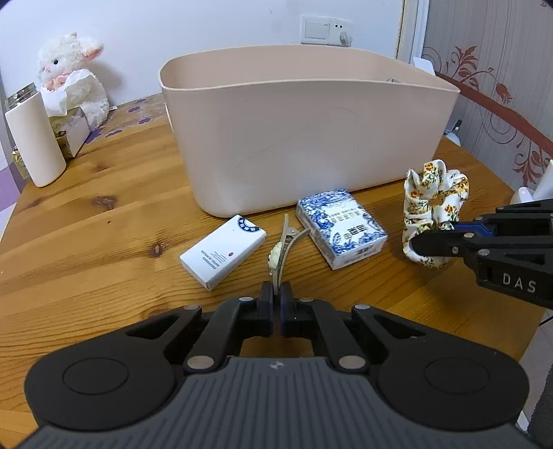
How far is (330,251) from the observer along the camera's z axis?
177 mm

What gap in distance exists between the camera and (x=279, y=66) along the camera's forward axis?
11.89 inches

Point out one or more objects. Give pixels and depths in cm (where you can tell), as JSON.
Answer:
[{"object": "beige bin", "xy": [311, 138], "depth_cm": 17.2}, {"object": "tan hair clip", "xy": [281, 251], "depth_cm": 15.5}, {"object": "blue-patterned tissue pack", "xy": [340, 228], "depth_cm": 18.5}, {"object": "white box", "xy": [223, 256], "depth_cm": 17.5}, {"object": "cream bottle", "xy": [35, 142]}, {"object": "plush lamb", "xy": [71, 79]}]

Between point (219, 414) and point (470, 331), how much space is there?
0.195 metres

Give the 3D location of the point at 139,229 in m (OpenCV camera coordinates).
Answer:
(-0.124, 0.004, 0.211)

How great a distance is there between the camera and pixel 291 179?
0.642ft

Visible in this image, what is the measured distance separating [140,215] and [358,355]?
0.227 m

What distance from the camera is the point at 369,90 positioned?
152mm

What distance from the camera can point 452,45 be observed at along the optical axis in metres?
0.522

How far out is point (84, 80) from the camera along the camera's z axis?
31.9cm

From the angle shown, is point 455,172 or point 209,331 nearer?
point 209,331

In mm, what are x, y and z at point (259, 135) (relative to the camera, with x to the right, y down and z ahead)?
(-11, -57, 157)

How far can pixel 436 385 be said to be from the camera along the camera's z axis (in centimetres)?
4.4

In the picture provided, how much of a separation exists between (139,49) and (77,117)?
22.9 cm

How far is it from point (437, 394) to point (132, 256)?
21.7 centimetres

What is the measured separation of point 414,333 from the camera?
71 millimetres

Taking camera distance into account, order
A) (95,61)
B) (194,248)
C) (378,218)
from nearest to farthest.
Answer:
(194,248), (378,218), (95,61)

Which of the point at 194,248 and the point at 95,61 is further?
the point at 95,61
